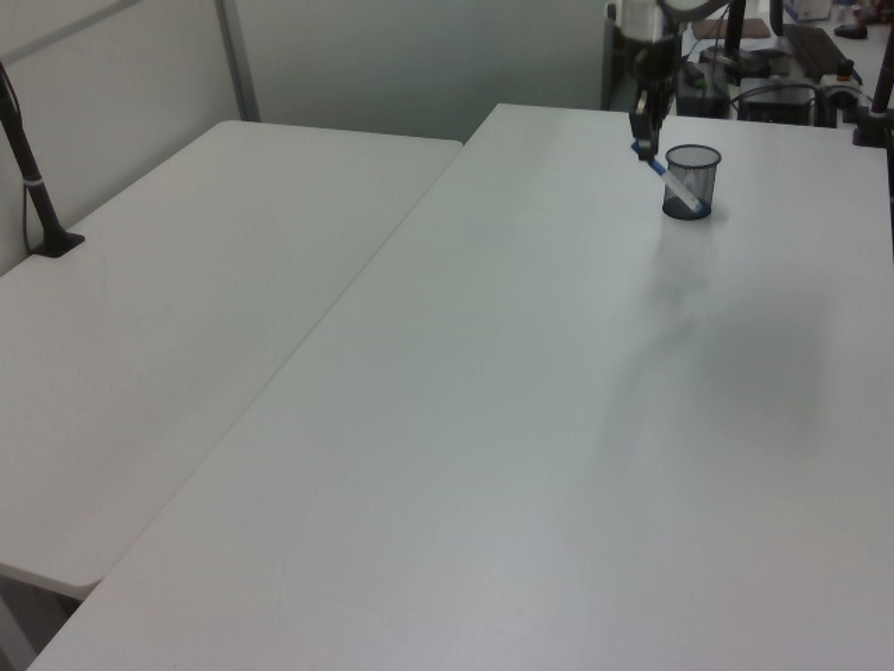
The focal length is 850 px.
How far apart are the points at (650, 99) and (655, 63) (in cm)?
4.9
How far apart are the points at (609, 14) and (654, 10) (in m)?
0.108
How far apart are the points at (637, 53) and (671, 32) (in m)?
0.051
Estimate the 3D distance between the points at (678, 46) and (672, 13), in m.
0.146
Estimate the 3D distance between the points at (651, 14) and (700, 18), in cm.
11.7
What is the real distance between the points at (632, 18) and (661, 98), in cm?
12.0
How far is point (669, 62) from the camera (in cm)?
113.4
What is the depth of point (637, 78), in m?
1.154
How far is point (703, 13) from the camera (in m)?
0.976
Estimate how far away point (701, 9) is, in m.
0.969
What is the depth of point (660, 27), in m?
1.097
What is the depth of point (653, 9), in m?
1.085
